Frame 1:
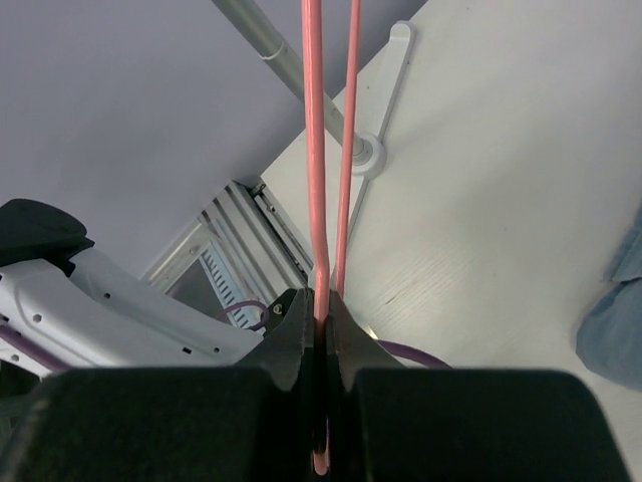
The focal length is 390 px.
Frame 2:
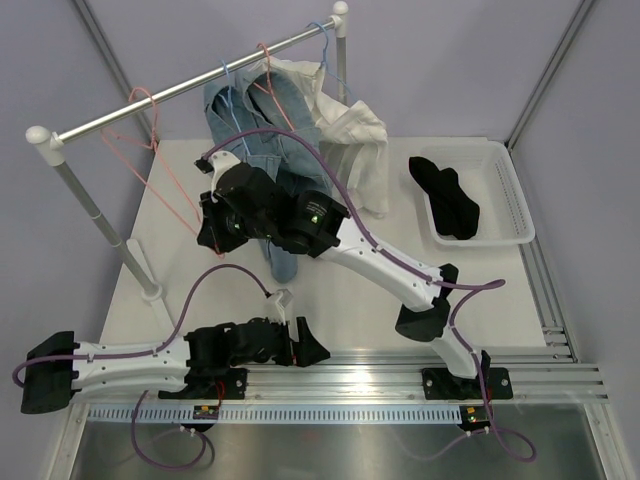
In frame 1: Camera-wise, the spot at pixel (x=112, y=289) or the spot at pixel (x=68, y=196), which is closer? the spot at pixel (x=112, y=289)
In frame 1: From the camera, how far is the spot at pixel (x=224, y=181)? approx. 64 cm
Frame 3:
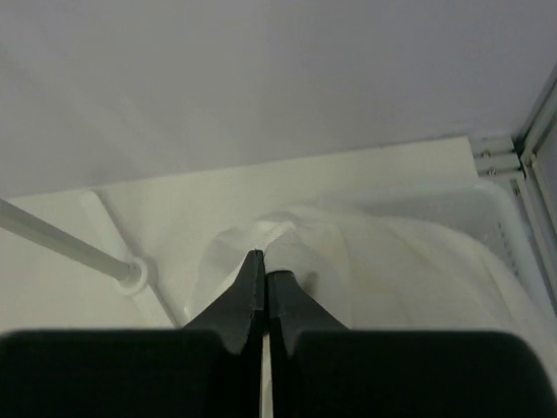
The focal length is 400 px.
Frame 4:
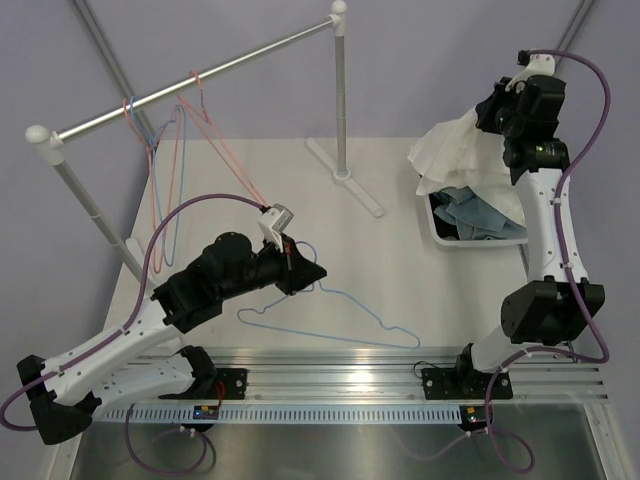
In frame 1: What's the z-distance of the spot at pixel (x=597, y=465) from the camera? approx. 3 cm
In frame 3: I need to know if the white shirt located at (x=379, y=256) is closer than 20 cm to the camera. nope
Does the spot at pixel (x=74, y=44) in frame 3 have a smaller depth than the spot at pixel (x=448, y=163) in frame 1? yep
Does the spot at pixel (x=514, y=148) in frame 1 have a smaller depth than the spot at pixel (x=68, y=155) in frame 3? yep
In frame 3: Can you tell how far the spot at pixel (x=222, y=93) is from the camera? approx. 49 cm
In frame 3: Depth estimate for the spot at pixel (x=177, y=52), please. approx. 43 cm
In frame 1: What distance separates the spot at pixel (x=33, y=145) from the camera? approx. 41 cm
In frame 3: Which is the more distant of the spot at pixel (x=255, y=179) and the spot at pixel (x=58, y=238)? the spot at pixel (x=255, y=179)
